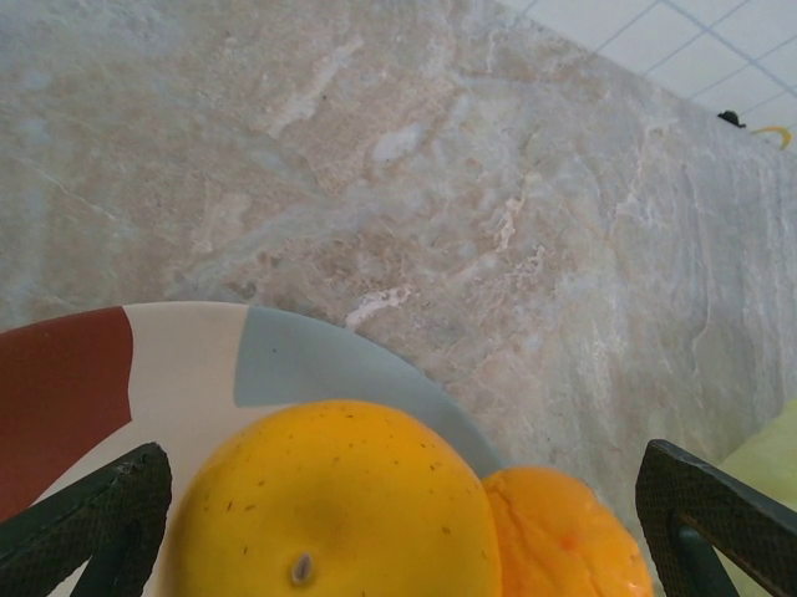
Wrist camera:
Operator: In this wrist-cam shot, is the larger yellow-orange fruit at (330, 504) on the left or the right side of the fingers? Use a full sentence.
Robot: Relative to the gripper, the larger yellow-orange fruit at (330, 504) is on the left.
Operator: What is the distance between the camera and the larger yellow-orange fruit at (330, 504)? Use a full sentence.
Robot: The photo places the larger yellow-orange fruit at (330, 504) at a depth of 8.7 cm.
